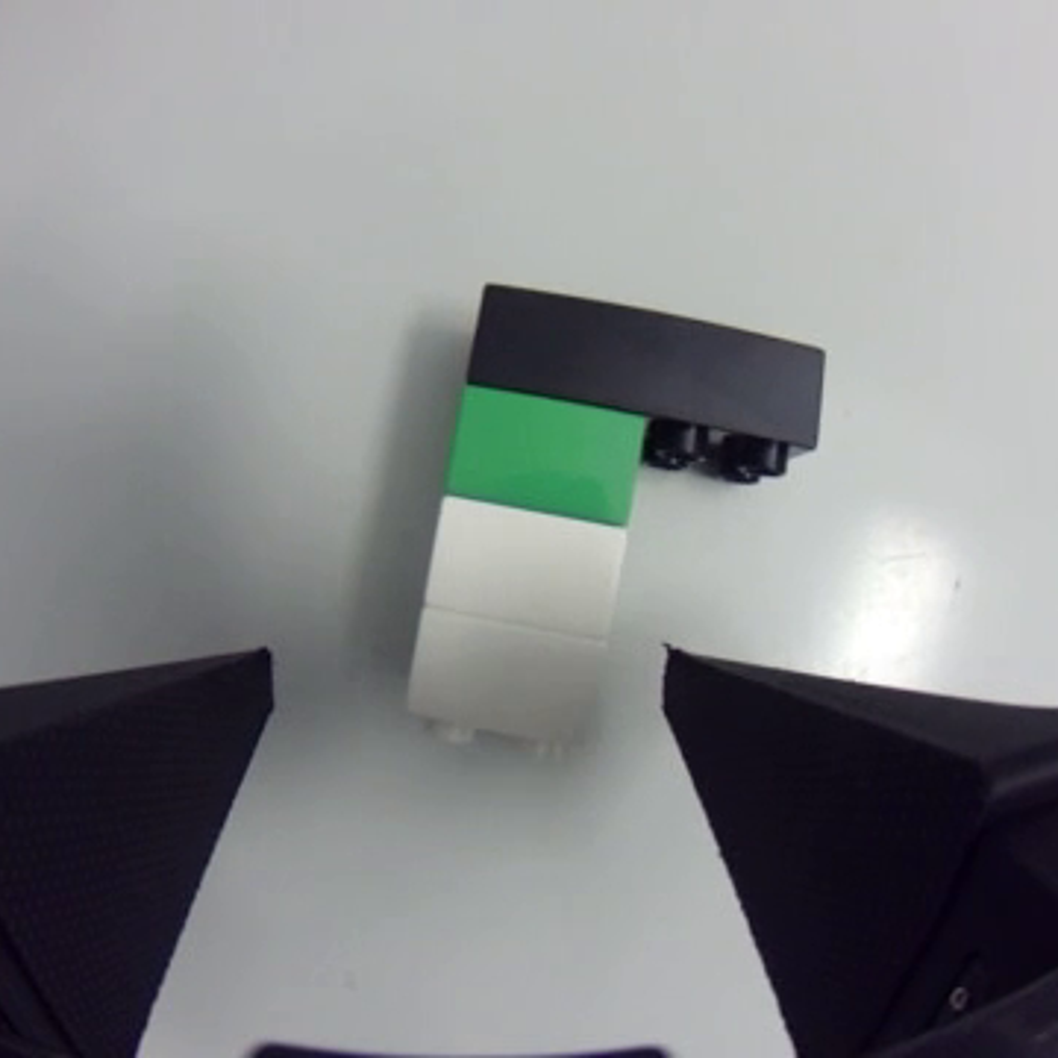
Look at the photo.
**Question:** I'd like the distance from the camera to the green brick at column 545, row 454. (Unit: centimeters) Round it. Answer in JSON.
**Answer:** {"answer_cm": 11}

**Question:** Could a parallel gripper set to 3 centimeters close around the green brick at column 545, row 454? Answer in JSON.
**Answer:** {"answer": true}

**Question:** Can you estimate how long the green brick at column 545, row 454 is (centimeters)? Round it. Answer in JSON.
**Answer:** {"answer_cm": 3}

